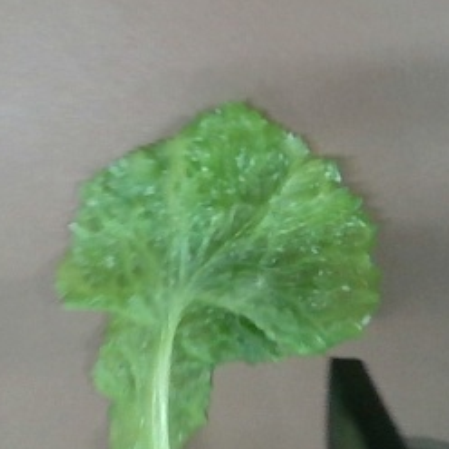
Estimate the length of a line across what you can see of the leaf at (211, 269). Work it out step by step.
Physical size ≈ 13.8 cm
Endpoints: (98, 388), (318, 158)
Apparent size = √((318 − 98)² + (388 − 158)²) = 318 px
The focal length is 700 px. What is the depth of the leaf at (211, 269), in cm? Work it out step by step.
Distance from the camera = focal length × physical size / apparent size = 700 × 13.8 / 318 = 30.4 cm
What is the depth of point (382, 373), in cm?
29.9
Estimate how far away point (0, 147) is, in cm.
30.4
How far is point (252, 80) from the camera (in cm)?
29.5
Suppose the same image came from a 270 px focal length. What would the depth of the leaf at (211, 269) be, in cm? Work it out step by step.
Distance from the camera = focal length × physical size / apparent size = 270 × 13.8 / 318 = 11.7 cm
